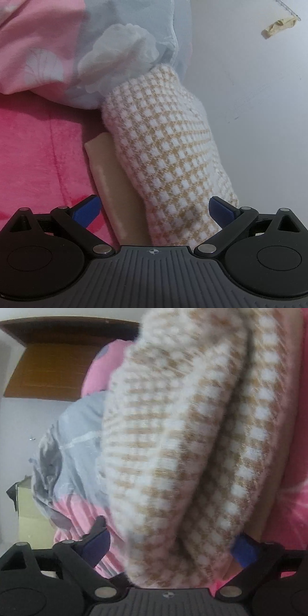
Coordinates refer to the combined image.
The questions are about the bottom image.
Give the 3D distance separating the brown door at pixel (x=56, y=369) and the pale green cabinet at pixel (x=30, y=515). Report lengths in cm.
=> About 154.2 cm apart.
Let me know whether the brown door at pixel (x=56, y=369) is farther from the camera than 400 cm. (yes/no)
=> No.
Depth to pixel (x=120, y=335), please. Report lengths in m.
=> Roughly 1.900 m.
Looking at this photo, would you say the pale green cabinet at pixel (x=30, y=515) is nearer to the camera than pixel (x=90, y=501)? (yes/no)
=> No.
